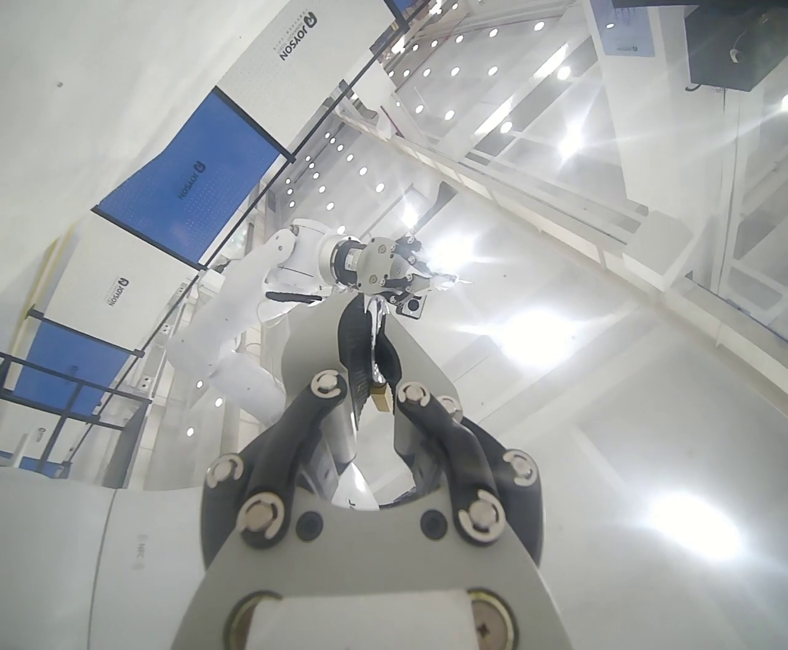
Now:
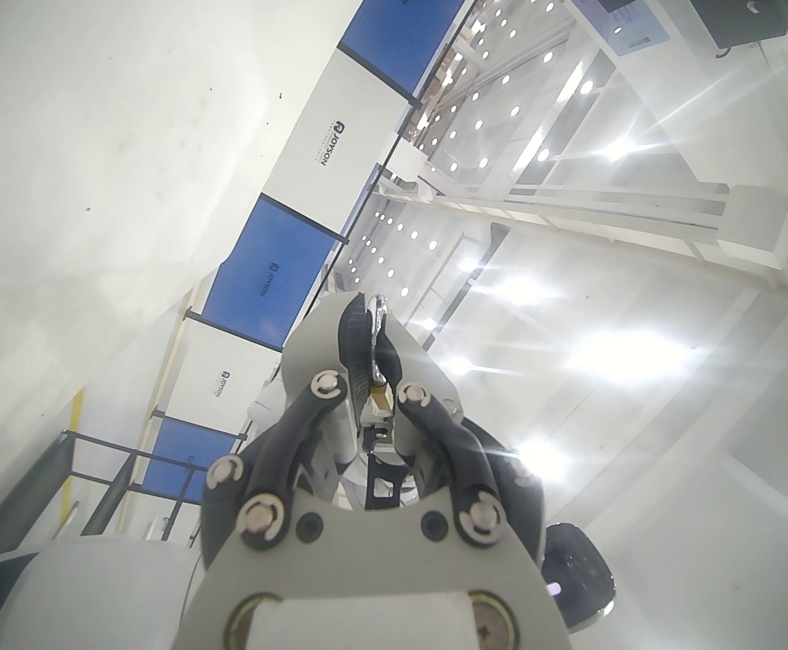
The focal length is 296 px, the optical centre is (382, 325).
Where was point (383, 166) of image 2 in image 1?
[349, 86]
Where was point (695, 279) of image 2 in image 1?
[593, 281]
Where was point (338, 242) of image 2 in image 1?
[283, 159]
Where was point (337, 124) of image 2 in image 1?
[309, 16]
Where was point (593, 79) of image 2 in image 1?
[572, 66]
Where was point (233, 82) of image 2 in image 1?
out of view
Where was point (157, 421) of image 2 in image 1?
[34, 322]
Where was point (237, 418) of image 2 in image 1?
[134, 333]
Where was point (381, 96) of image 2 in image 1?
[365, 1]
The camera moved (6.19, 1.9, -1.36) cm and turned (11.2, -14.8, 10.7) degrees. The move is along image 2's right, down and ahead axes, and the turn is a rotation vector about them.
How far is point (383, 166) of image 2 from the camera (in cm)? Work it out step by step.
In image 1: (349, 86)
Lens distortion: too large to triangulate
Depth ≈ 294.6 cm
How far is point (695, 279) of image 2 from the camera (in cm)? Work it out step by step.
In image 1: (593, 281)
Lens distortion: too large to triangulate
Depth ≈ 368.6 cm
